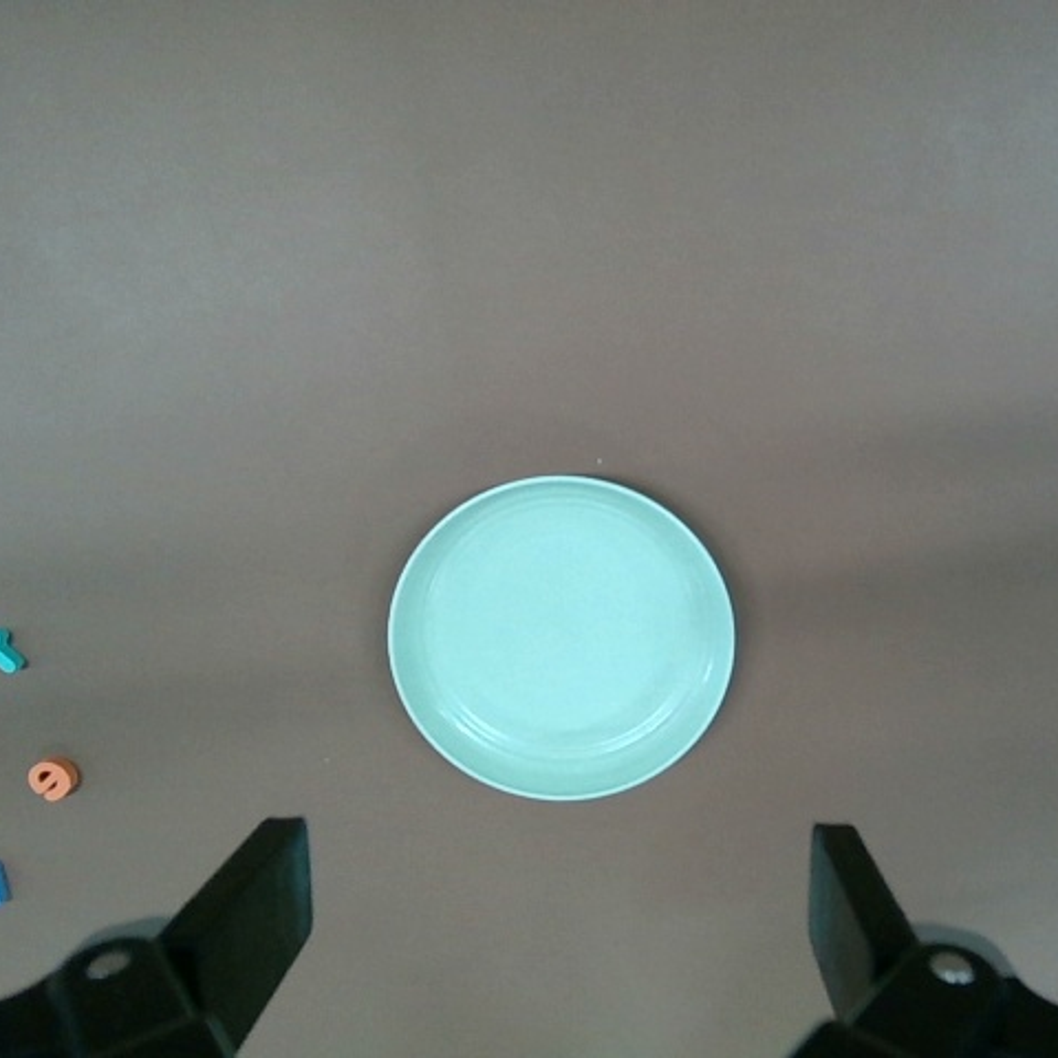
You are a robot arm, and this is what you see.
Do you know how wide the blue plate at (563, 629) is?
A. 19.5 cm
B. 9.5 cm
A.
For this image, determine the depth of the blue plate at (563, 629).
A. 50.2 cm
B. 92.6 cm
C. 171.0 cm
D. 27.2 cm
A.
